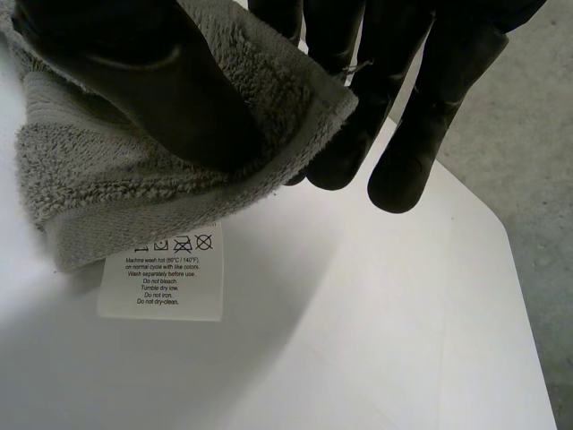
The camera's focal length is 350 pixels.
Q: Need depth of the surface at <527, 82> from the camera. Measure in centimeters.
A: approx. 52.4 centimeters
